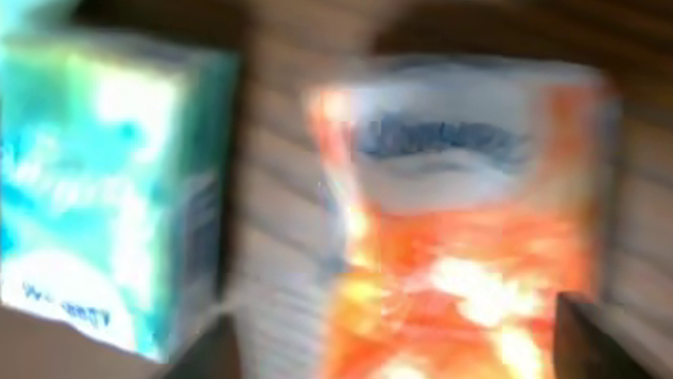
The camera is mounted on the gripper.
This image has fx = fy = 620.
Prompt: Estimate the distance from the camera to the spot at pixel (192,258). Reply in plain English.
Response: Maybe 15.5 centimetres.

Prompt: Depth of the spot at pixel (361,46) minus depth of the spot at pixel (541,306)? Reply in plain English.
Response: It's 2.2 centimetres farther away.

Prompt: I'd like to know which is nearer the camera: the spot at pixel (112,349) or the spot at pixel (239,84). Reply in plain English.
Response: Looks like the spot at pixel (239,84).

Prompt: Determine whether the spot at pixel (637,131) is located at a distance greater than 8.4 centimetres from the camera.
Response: Yes.

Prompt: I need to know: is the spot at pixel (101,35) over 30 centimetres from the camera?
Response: No.

